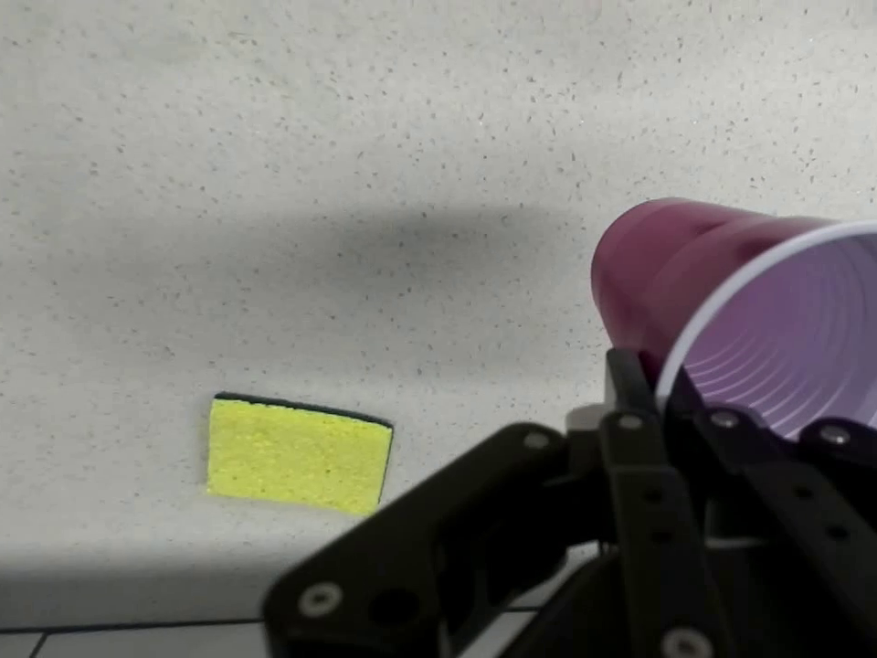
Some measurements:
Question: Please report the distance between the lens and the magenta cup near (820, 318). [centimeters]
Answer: About 21.2 cm from the camera.

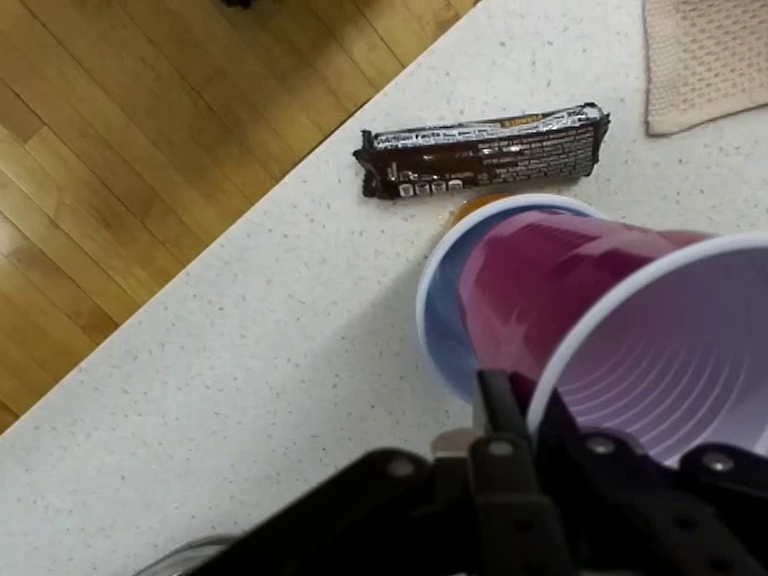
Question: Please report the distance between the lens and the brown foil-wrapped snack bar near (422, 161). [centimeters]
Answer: About 36.0 cm from the camera.

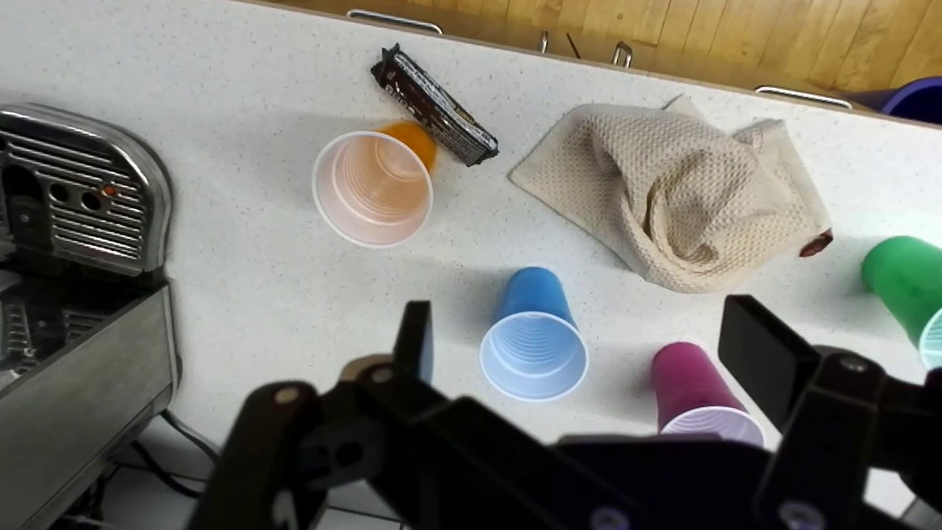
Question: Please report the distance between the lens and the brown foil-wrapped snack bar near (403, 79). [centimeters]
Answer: About 45.3 cm from the camera.

